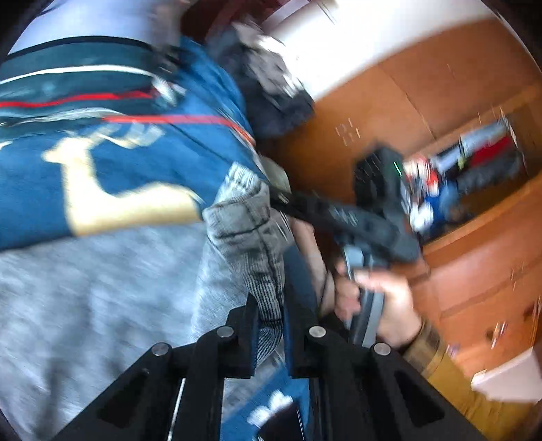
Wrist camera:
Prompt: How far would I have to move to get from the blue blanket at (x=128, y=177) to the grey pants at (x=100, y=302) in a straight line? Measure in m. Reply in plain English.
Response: The distance is about 0.120m.

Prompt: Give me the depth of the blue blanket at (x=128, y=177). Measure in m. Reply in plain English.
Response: Maybe 0.173m.

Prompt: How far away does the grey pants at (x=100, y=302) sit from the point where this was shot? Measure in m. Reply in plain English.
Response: Around 0.114m.

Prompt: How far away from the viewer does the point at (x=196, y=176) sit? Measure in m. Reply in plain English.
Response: That's 0.239m.

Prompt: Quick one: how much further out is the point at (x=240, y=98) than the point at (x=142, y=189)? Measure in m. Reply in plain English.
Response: 0.227m.

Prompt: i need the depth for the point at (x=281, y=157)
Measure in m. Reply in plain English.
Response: 1.445m, roughly.

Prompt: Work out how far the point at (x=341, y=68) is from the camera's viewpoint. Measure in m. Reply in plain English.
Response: It's roughly 1.015m from the lens.

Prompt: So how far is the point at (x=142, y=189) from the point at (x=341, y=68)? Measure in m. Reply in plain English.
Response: Around 1.363m, point to point.

